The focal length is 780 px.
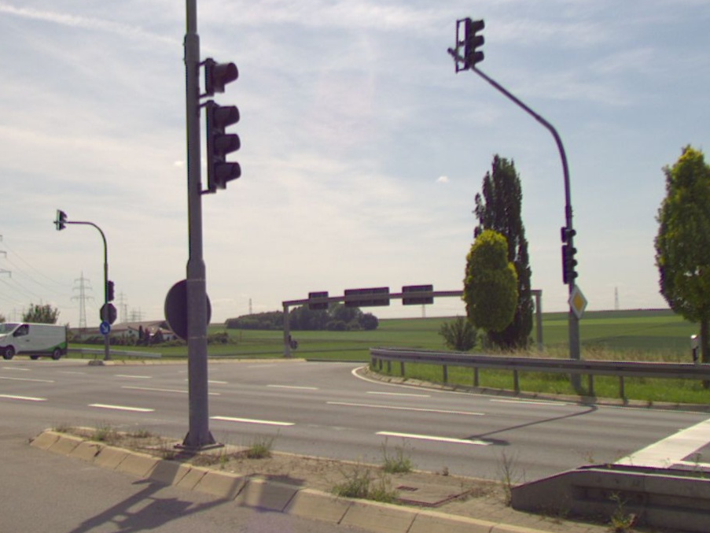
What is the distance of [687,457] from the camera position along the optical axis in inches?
373

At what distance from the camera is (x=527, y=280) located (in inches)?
1775

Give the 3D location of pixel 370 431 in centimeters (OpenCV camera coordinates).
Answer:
(19, 221, 1093)

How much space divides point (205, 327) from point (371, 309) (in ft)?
228

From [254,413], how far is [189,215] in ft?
20.9

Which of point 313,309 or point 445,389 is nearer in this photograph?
point 445,389

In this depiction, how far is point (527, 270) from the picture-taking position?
45261mm

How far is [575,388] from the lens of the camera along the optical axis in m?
19.0

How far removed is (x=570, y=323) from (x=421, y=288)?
5589 cm

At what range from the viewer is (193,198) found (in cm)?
758

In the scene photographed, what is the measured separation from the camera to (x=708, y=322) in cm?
2158

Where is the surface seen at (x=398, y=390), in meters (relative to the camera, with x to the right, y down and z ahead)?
(1.09, 3.19, 21.31)

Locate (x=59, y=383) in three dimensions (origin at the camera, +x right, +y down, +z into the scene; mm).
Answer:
(-8034, 3095, 20338)

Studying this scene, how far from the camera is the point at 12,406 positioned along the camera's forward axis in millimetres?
13401

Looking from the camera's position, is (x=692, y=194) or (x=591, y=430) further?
(x=692, y=194)

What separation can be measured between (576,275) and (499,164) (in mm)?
27055

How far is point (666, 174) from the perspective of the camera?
2179cm

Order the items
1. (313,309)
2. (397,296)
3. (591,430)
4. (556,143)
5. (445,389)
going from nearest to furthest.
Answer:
(591,430), (556,143), (445,389), (397,296), (313,309)

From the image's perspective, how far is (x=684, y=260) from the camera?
21042 millimetres

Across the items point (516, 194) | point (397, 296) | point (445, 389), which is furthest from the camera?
point (397, 296)

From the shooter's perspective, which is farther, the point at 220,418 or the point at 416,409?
the point at 416,409

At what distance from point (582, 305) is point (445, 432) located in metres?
9.05

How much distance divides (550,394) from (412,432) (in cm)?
839
